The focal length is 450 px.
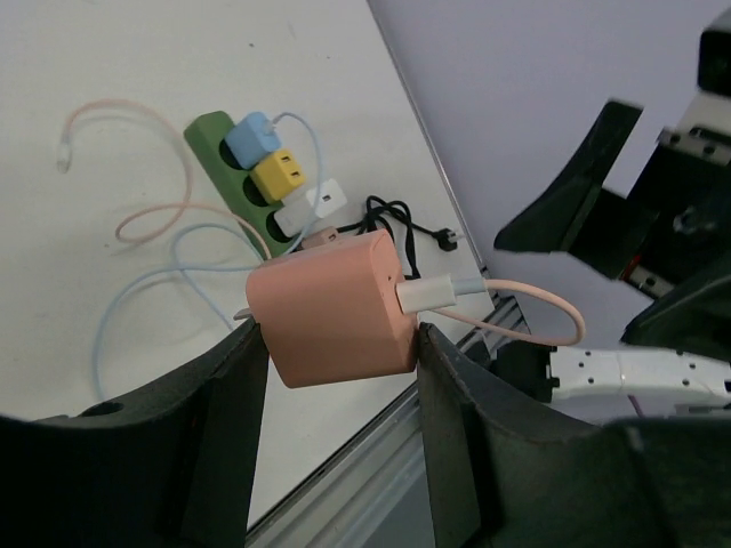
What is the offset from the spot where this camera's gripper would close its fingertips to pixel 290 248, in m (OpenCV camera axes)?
(-0.073, -0.049, 0.333)

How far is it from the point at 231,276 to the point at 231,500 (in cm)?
37.4

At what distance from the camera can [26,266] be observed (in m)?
0.336

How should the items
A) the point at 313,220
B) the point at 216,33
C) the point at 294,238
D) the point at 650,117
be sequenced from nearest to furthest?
the point at 313,220 → the point at 294,238 → the point at 216,33 → the point at 650,117

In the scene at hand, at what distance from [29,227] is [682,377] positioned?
26.63 inches

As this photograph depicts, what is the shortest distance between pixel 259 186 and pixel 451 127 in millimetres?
534

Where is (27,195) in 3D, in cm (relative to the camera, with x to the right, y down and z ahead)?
(-26.6, -6.4, 35.0)

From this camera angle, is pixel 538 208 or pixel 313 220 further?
pixel 313 220

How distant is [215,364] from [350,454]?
433 mm

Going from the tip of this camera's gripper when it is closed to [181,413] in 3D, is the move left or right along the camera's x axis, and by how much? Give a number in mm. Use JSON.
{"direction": "left", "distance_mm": 27}

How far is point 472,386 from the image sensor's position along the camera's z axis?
0.091 meters

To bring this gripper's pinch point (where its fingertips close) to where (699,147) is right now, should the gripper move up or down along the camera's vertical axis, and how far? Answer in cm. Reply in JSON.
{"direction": "up", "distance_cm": 9.1}

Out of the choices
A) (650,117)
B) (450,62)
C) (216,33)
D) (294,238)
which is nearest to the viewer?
(294,238)

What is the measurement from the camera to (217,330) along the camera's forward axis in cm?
43.4

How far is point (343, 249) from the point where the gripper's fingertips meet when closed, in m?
0.033

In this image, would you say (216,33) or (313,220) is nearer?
(313,220)

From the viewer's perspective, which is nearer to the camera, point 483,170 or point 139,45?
point 139,45

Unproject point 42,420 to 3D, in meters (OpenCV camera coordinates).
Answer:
(-0.048, 0.022, 0.066)

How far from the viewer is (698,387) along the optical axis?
508 millimetres

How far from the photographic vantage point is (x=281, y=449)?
1.468 ft

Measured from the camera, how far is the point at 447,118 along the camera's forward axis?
87.4 cm

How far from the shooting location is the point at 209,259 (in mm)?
449

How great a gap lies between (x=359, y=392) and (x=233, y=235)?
0.776ft

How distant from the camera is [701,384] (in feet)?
1.670

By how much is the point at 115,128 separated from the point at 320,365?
391mm

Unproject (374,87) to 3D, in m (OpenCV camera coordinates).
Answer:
(0.017, -0.321, 0.754)

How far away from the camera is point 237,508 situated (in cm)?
11.0
